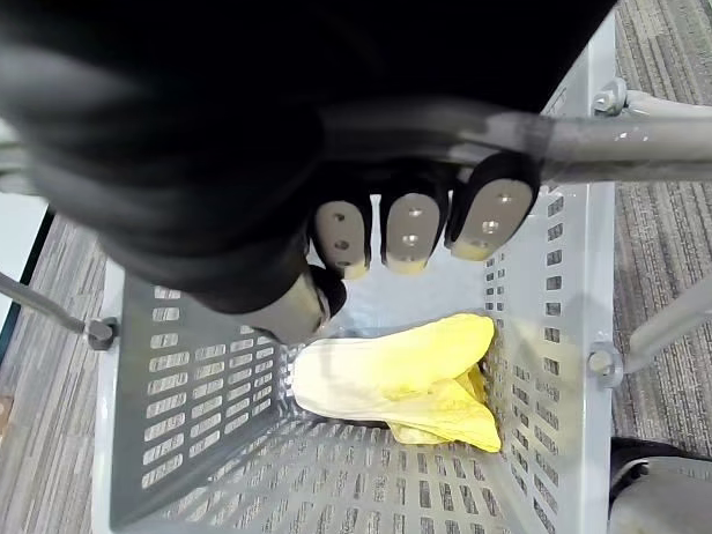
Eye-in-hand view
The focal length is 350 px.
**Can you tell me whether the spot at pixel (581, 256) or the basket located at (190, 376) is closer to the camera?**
spot at pixel (581, 256)

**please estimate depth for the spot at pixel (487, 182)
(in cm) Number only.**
7.2

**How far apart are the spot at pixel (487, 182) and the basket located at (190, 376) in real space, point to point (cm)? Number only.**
26.3

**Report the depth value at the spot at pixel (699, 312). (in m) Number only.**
0.119

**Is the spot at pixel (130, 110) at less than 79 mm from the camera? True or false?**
true

